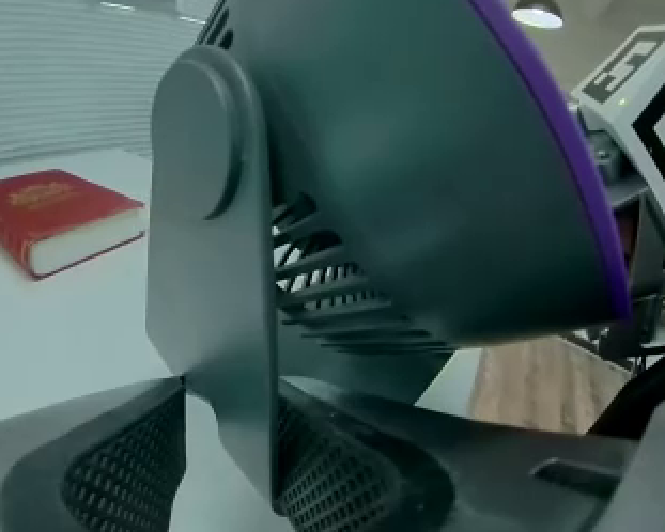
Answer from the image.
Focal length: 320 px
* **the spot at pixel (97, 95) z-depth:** 691 mm
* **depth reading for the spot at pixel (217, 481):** 176 mm
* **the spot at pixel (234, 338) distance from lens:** 86 mm
